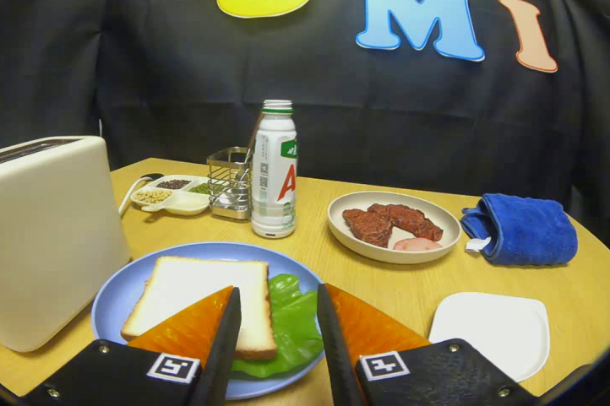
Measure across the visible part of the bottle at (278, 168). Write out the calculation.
Actual size ~ 6.0 cm
Opposite edges: (251, 167), (297, 169)
Size in pixels = sqrt((297 - 251)**2 + (169 - 167)**2) = 46 px
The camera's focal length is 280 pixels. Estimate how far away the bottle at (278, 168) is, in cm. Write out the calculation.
Distance from the camera = focal length * actual size / size in pixels = 280 * 6.0 / 46 = 36.5 cm
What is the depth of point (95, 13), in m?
0.634
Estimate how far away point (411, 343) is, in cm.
7.5
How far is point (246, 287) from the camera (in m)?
0.192
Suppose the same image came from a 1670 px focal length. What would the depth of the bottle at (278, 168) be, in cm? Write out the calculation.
Distance from the camera = focal length * actual size / size in pixels = 1670 * 6.0 / 46 = 217.8 cm
